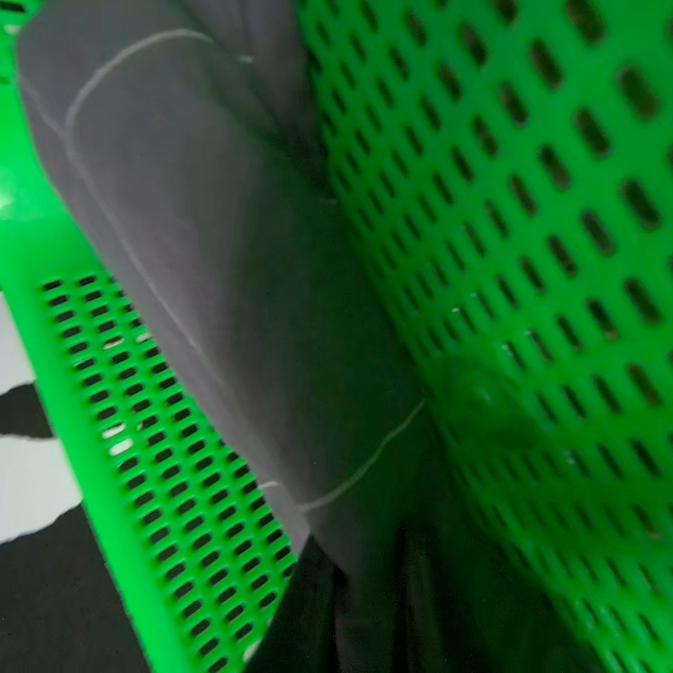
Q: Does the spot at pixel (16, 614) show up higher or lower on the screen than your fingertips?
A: In the camera image, the spot at pixel (16, 614) appears lower than the fingertips.
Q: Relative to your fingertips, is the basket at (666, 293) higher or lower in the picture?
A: In the picture, the basket at (666, 293) appears higher than the fingertips.
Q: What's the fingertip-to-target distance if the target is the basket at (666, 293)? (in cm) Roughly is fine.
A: 8 centimeters away.
